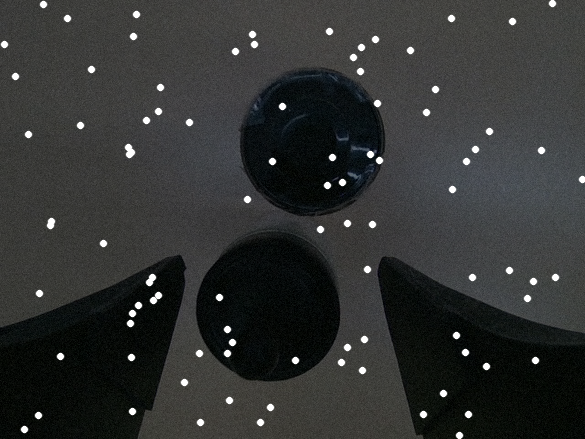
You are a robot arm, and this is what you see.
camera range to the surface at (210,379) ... 10.7 inches.
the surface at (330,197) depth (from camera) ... 5.4 inches.
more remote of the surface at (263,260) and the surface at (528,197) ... The surface at (528,197).
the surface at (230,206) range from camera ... 10.0 inches.
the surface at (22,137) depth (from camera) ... 10.0 inches.
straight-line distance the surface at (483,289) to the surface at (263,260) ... 7.2 inches.
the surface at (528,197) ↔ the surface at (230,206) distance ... 8.0 inches.
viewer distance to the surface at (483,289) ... 9.9 inches.
